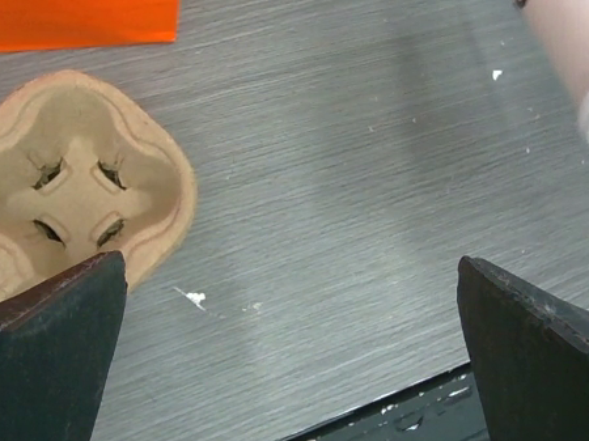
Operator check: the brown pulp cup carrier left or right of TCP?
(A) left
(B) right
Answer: A
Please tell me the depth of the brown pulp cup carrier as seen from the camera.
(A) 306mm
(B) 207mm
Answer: A
